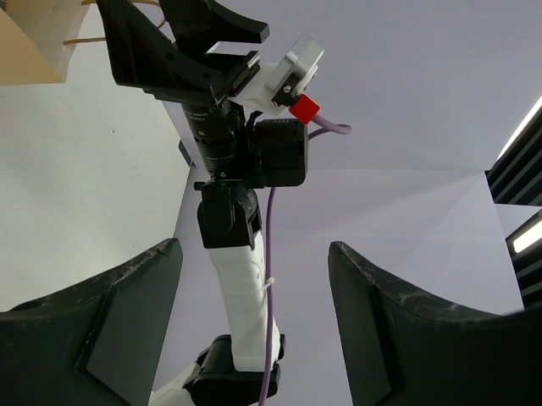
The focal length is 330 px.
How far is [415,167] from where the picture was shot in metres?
1.05

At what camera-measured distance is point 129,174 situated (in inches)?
30.55

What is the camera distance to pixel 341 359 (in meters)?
0.82

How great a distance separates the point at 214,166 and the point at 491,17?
2.189 ft

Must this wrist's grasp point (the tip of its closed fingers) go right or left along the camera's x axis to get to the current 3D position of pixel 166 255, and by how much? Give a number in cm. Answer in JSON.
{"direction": "left", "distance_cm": 3.2}

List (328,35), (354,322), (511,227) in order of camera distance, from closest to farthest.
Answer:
1. (354,322)
2. (328,35)
3. (511,227)

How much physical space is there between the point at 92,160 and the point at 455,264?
91.9cm

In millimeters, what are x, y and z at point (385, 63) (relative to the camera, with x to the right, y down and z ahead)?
(279, -328, 758)

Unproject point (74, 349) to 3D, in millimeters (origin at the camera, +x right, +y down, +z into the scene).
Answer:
(-39, 29, 67)

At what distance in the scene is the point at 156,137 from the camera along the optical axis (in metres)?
0.90

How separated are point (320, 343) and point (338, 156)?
0.56m

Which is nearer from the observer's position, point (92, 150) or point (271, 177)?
point (271, 177)

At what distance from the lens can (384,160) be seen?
103.8 centimetres

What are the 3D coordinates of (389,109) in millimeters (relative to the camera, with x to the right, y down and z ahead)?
(327, -254, 868)

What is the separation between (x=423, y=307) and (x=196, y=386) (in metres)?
0.45

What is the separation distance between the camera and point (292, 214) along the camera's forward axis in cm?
105.9

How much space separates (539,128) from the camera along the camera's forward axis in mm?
2603

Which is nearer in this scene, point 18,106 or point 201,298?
point 18,106

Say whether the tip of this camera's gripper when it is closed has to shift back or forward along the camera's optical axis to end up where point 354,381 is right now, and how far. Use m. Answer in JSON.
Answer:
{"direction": "back", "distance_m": 0.046}

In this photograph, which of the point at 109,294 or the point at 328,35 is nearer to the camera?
the point at 109,294

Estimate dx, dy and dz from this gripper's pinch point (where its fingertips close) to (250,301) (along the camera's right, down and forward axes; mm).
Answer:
(-12, 100, 258)

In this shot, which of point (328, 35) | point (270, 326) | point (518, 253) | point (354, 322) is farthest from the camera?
point (518, 253)

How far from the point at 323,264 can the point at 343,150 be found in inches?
13.92

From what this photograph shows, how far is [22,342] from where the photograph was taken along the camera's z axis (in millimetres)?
54

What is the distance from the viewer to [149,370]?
11.1 centimetres

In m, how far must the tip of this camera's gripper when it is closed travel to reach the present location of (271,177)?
0.22

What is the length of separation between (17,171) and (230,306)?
38.0 cm
